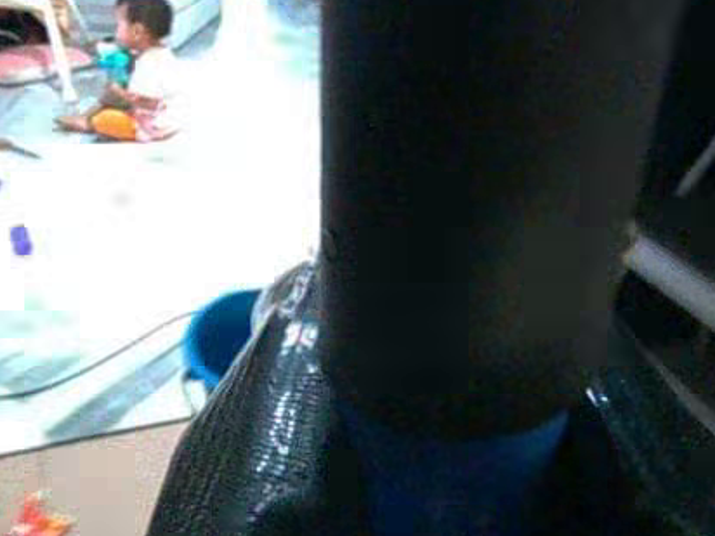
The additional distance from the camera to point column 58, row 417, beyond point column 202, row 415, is 1090mm.
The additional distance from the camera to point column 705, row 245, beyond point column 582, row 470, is 846mm.
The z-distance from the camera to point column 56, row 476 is 1061mm.
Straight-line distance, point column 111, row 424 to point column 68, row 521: 179mm.
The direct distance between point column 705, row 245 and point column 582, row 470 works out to 951mm.
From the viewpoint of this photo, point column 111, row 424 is 1148mm away.
